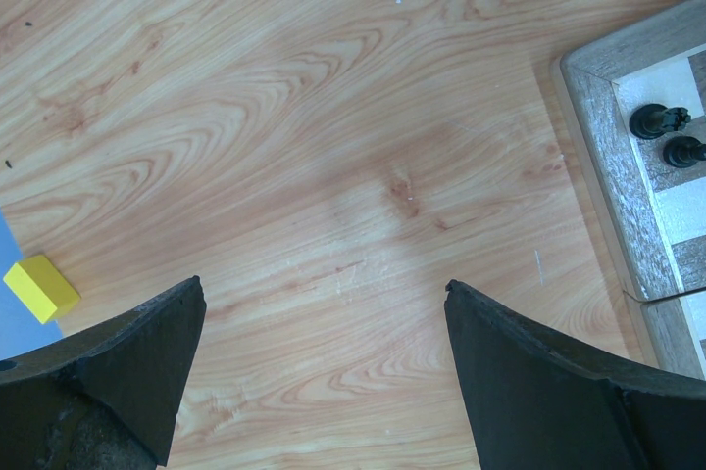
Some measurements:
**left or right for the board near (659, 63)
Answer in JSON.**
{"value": "right"}

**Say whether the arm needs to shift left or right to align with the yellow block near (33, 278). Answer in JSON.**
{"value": "left"}

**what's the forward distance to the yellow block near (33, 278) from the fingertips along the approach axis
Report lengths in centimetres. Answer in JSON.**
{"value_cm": 10.5}

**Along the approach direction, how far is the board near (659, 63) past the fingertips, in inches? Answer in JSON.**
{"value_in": 4.7}

